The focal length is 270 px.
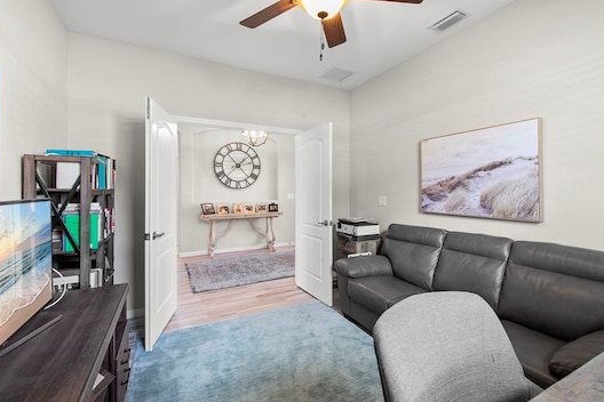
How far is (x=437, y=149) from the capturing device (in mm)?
2680

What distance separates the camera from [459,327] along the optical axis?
0.87 metres

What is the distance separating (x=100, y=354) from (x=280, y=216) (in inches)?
208

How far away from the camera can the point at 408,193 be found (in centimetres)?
304

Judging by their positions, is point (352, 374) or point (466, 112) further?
point (466, 112)

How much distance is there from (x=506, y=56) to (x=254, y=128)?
2524 mm

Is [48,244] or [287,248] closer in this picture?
[48,244]

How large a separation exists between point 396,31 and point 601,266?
2.31m

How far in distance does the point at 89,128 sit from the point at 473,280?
3.61 meters

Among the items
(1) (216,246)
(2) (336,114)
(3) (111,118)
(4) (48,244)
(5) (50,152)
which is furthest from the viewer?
(1) (216,246)

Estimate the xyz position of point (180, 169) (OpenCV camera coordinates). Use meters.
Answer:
(-2.41, -0.64, 5.36)

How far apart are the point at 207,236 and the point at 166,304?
119 inches

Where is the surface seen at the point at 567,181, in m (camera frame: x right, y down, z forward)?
(1.83, -0.14, 1.87)

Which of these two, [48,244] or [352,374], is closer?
[48,244]

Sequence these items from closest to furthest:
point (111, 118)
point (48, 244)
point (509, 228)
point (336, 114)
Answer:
point (48, 244) < point (509, 228) < point (111, 118) < point (336, 114)

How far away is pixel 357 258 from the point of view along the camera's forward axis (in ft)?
9.17

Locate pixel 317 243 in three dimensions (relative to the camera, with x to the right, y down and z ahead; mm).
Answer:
(187, 502, 3288)

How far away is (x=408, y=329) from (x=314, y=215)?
258cm

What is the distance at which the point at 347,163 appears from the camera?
3964 mm

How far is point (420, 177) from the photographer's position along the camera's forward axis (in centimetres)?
287

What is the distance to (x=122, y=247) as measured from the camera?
2693 millimetres

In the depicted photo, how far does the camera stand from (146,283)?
2.23 metres

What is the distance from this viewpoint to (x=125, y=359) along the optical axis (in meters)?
1.58
